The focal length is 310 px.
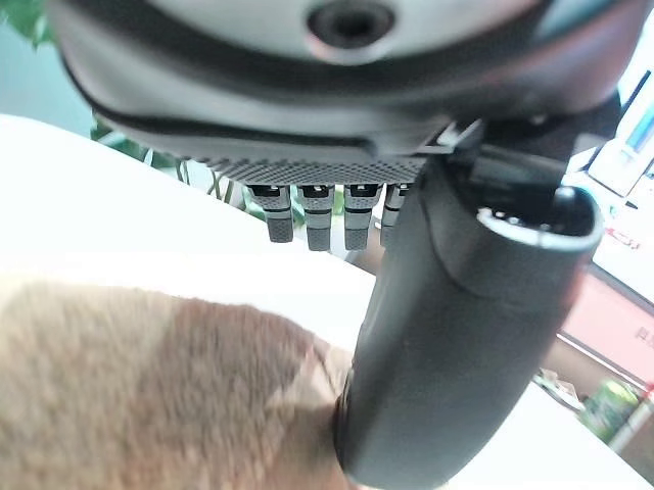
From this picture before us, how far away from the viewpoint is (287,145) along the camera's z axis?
0.061 metres

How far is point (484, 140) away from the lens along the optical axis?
0.169ft

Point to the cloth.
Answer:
(152, 389)

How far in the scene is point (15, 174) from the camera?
16.1 cm

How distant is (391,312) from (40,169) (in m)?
0.221

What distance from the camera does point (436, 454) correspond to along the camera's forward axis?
7.1cm

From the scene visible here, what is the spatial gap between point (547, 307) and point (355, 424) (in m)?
0.052

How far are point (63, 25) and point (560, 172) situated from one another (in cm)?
7.8

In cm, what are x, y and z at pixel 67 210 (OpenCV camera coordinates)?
(-14.0, -2.6, 15.7)

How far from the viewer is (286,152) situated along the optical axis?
2.54 inches

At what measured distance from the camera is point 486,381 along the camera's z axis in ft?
0.198

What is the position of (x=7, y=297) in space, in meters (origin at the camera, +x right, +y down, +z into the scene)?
(-0.093, 0.010, 0.085)

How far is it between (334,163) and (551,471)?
0.738ft

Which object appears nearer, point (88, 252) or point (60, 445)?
point (60, 445)

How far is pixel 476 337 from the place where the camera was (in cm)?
5.7

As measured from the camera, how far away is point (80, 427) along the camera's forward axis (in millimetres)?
73

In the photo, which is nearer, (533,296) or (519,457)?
(533,296)

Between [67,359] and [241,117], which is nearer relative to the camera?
[241,117]
